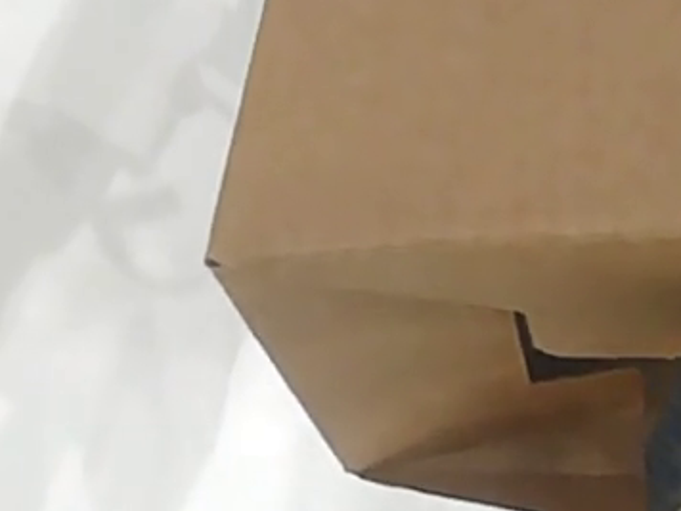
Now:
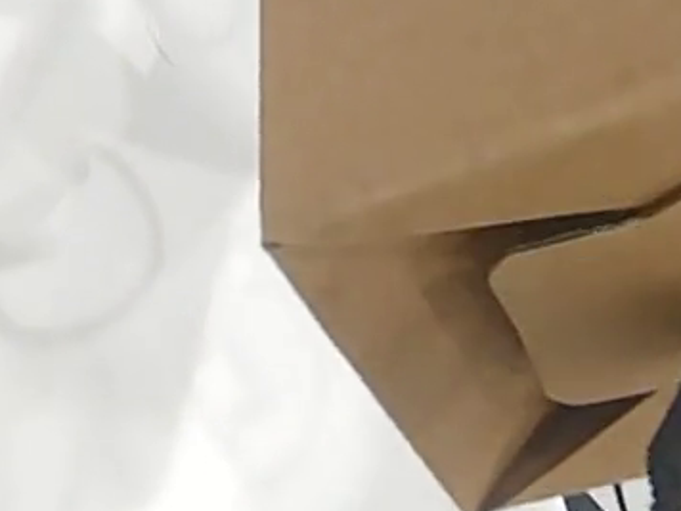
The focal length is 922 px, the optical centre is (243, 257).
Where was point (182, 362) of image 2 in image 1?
hidden
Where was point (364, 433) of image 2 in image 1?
hidden
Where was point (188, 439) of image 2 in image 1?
[238, 382]
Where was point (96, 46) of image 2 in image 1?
out of view
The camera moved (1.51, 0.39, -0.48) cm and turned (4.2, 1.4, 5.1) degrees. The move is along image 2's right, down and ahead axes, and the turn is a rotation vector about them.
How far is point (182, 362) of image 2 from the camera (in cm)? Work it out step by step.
Same point in image 1: hidden, so can't triangulate
Estimated depth: about 33.1 cm
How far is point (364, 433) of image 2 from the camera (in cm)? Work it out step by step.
Same point in image 1: hidden, so can't triangulate
Estimated depth: about 38.9 cm
